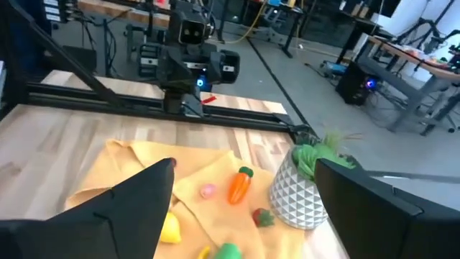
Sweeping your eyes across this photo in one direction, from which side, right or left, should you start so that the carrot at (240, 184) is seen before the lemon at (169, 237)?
right

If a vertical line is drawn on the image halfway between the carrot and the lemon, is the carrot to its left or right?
right

